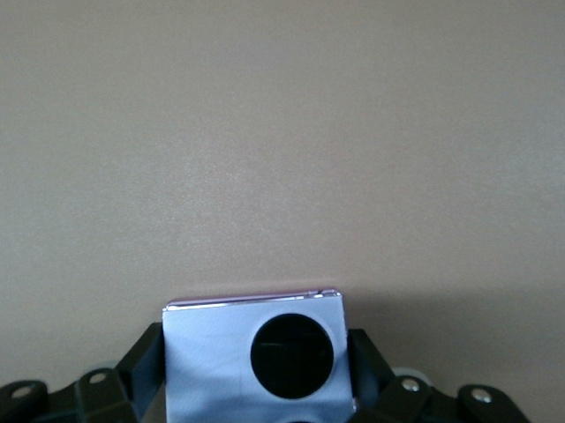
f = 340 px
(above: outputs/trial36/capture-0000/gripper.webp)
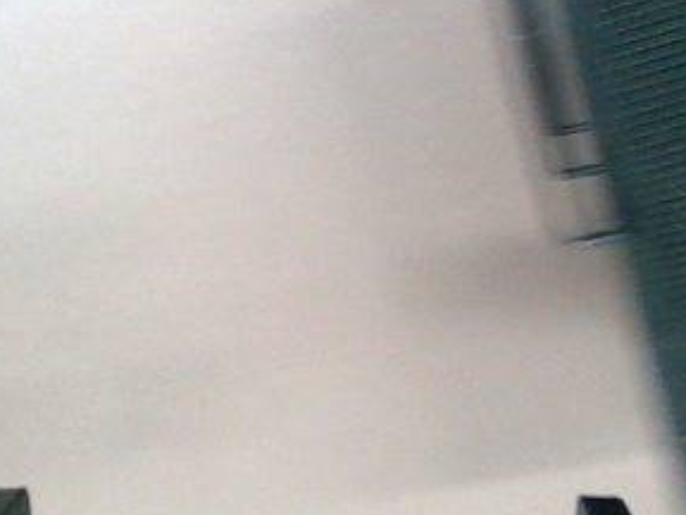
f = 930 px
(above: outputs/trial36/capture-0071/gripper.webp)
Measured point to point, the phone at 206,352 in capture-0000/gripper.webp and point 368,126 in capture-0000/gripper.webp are 12 cm apart.
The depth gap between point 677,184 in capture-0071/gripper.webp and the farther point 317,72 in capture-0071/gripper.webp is 14 cm.
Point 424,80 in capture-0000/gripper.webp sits 16 cm from the camera.
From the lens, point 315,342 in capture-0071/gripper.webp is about 41 cm away.
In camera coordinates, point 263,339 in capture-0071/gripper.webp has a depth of 41 cm.
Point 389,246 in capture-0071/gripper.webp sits 39 cm from the camera.
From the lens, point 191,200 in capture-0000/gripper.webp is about 16 cm away.
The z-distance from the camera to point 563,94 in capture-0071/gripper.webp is 22 cm.
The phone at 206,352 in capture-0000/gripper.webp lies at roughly 14 cm from the camera.
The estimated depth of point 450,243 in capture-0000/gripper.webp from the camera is 15 cm.
